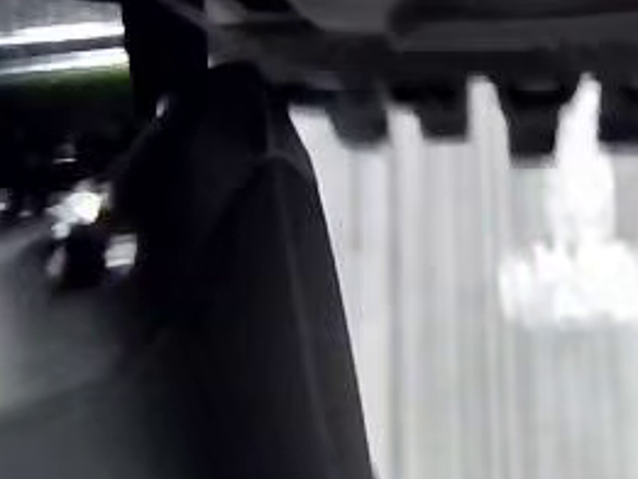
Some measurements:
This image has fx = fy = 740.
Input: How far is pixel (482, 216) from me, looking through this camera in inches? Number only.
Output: 23.1
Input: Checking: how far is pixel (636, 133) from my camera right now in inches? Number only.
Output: 4.1
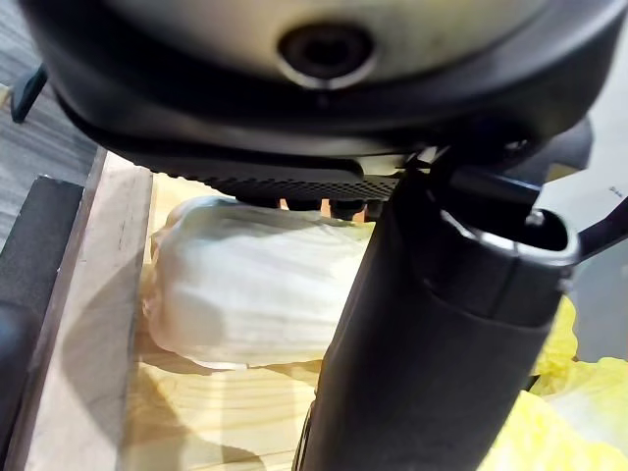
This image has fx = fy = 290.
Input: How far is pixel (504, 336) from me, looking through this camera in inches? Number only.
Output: 1.7
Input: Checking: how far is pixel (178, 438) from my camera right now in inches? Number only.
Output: 4.6
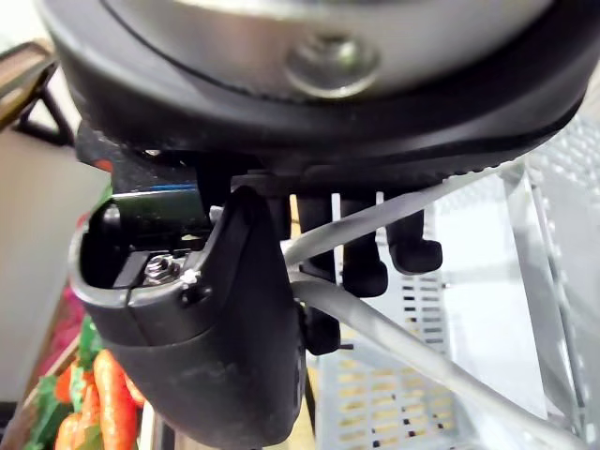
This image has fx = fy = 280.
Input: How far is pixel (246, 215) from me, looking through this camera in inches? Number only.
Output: 2.5
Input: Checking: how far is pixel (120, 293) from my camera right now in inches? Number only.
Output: 1.9
